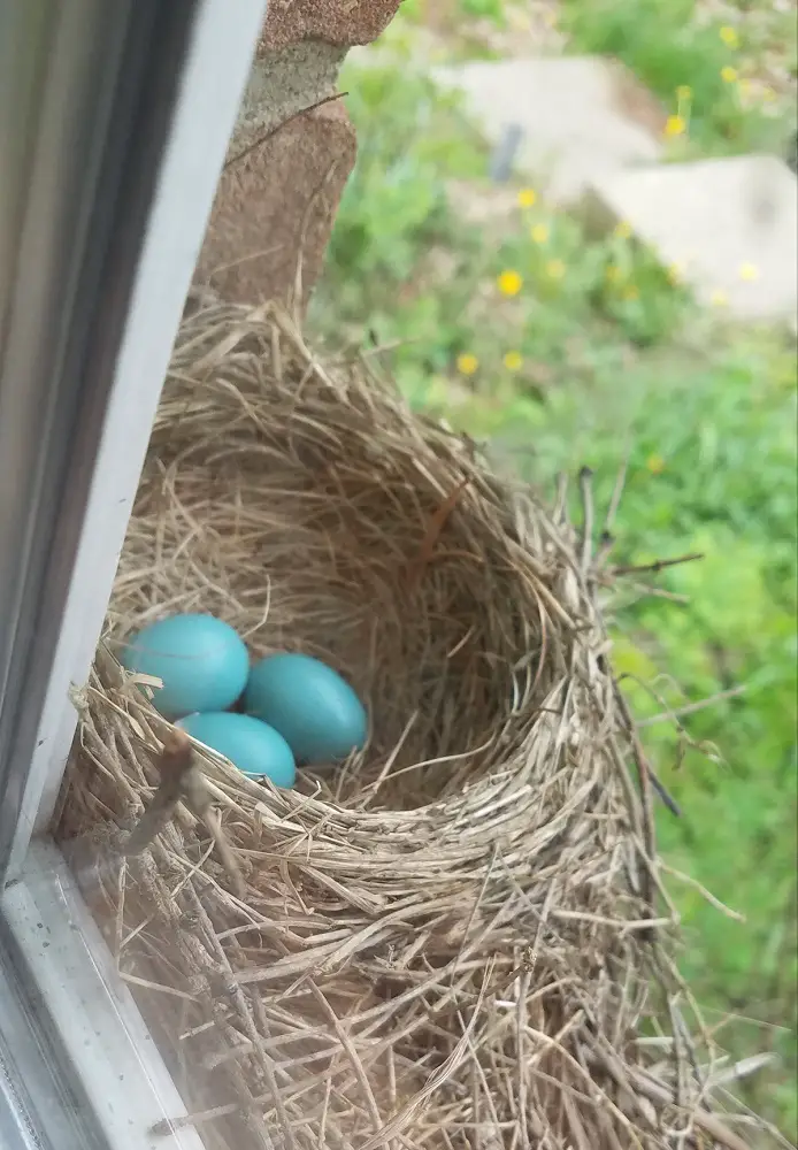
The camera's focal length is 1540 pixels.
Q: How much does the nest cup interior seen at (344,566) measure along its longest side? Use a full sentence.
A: At full length, the nest cup interior seen at (344,566) measures close to 11.4 cm.
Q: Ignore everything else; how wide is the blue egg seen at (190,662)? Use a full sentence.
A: To fit around the blue egg seen at (190,662), the fingers should spread 2.2 cm.
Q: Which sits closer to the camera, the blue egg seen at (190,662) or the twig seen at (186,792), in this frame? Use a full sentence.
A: Of the blue egg seen at (190,662) and the twig seen at (186,792), the shallower in depth is the twig.
